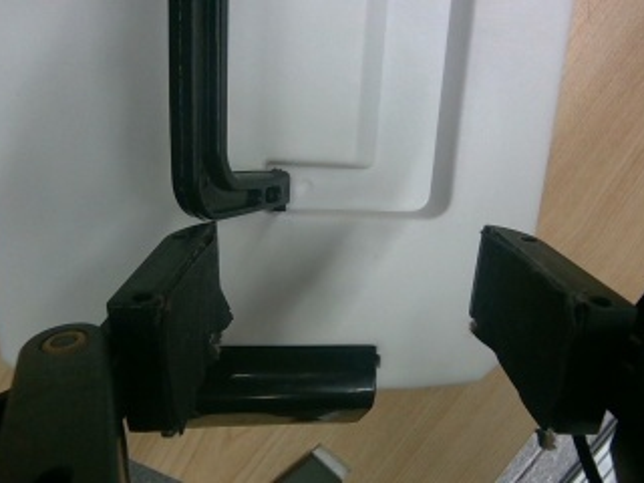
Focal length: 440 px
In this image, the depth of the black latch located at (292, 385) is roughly 141 millimetres.
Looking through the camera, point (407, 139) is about 138 millimetres away.
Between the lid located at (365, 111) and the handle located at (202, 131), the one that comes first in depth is the handle.
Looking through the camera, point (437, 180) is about 141 millimetres away.
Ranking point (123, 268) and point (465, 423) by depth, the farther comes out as point (465, 423).
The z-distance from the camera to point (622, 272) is 184 millimetres.
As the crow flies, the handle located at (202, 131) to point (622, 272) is 184 millimetres.
